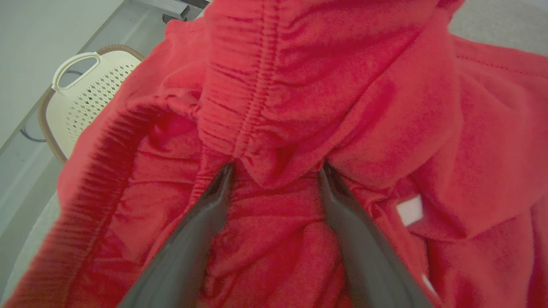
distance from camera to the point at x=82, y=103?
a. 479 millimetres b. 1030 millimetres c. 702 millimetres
a
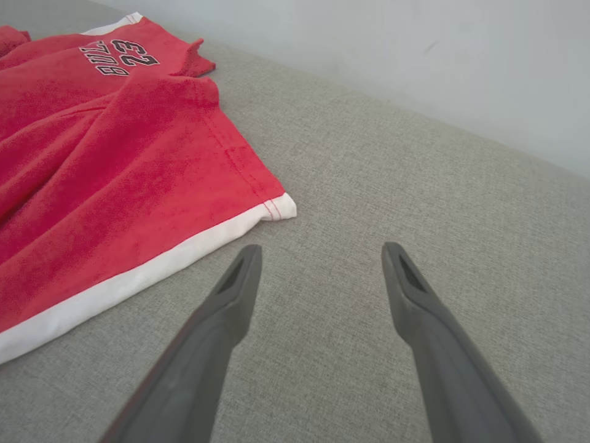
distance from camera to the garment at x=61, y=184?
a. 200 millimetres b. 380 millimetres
a
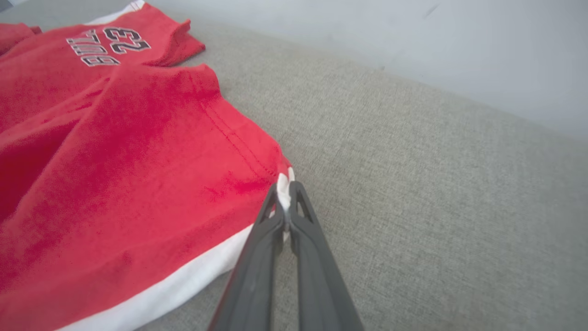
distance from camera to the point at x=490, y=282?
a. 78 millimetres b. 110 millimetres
b
